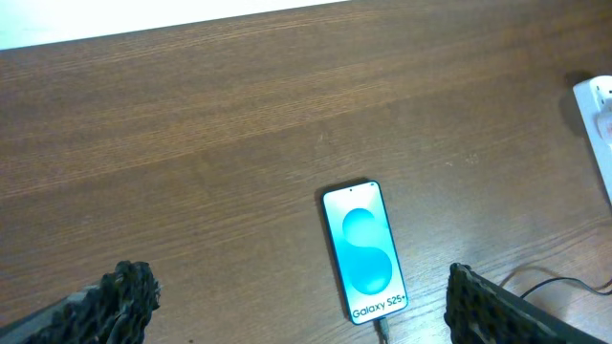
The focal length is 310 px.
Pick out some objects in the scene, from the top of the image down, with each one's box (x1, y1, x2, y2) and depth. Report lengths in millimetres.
- blue smartphone: [321, 181, 408, 324], 370 mm
- black charging cable: [378, 317, 390, 344], 367 mm

